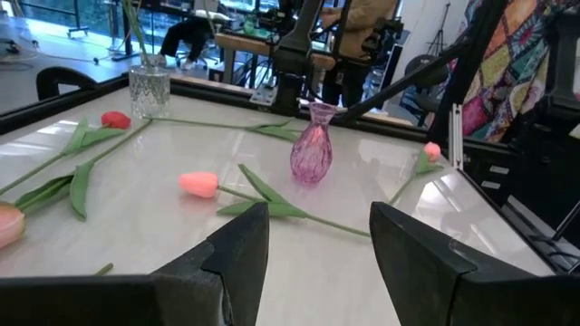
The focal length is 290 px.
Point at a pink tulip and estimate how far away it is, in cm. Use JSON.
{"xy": [11, 215], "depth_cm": 23.7}
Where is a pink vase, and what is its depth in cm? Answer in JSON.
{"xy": [311, 157], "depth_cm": 40.4}
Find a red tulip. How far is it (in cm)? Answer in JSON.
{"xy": [113, 118], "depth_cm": 45.3}
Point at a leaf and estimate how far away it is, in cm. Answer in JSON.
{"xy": [260, 186], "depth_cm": 35.4}
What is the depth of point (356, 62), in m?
1.81
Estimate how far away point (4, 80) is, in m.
2.65
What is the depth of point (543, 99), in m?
0.66
